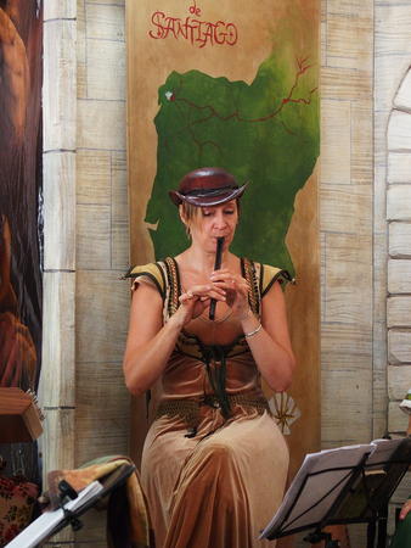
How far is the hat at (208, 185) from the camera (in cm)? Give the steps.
Endpoints: (169, 193), (245, 186)
Real size ≈ 21.4 cm
Size in pixels = √((245 - 169)² + (193 - 186)²) = 76 px
Focal length ≈ 1960 px
Distance = focal length × real size / size in pixels = 1960 × 21.4 / 76 = 551.9 cm
